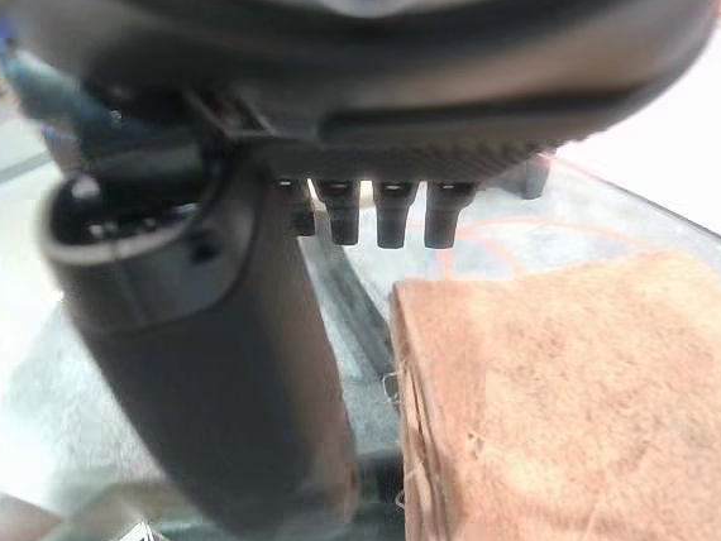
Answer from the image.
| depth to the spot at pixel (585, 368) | 20.7 centimeters |
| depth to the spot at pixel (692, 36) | 4.5 centimeters |
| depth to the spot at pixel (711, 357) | 20.7 centimeters |
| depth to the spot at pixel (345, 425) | 8.4 centimeters |
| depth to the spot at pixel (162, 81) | 4.9 centimeters |
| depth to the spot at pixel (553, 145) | 6.1 centimeters |
